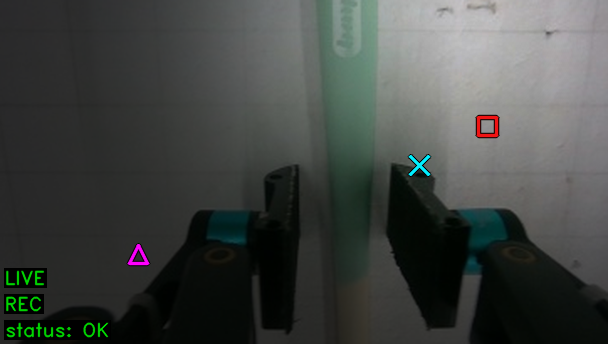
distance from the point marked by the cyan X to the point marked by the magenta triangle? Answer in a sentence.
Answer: Between the point marked by the cyan X and the point marked by the magenta triangle, the distance is 86 mm.
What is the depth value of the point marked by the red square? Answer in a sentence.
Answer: The point marked by the red square sits 100 mm from the camera.
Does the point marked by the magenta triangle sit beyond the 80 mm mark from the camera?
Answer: yes
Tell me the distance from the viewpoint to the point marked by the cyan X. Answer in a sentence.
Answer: As far as I can tell, the point marked by the cyan X is 102 mm from the camera.
